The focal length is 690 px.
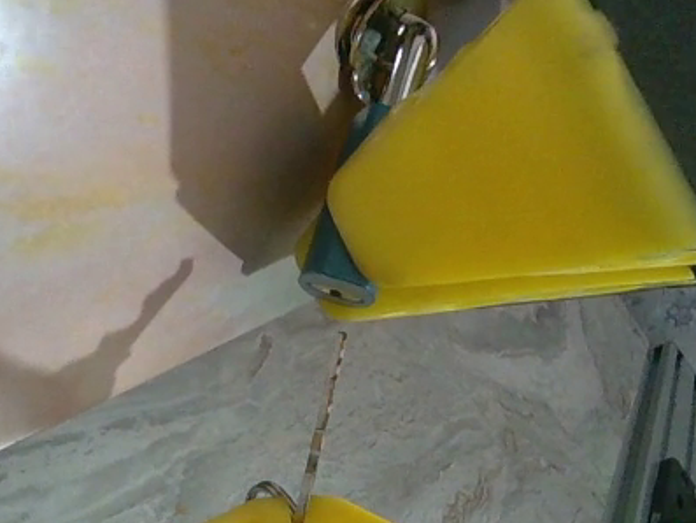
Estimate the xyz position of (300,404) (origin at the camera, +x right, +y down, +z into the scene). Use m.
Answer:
(-0.020, 0.059, 0.280)

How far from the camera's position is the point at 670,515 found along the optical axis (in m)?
0.467

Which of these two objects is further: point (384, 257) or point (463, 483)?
point (463, 483)

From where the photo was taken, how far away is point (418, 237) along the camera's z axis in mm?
88

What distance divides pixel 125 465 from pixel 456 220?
16.2cm

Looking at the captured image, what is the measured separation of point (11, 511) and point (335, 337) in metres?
0.170

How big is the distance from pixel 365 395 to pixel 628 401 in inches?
12.46

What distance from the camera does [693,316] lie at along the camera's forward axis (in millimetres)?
710

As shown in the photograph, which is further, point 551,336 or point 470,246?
point 551,336

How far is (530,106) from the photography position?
0.081 metres

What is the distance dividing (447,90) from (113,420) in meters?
0.171

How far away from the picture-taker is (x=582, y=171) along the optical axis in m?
0.081

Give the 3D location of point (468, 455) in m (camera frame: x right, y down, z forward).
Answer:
(0.060, 0.098, 0.350)

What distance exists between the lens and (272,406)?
26.8 cm

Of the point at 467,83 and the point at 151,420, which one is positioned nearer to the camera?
the point at 467,83

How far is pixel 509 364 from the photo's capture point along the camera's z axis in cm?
43.3

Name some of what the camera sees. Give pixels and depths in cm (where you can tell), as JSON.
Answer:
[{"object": "key", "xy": [323, 415]}, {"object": "padlock", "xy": [333, 278], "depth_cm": 9.7}, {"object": "silver shackle", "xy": [391, 35]}]

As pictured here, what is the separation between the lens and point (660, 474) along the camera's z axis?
50.9cm
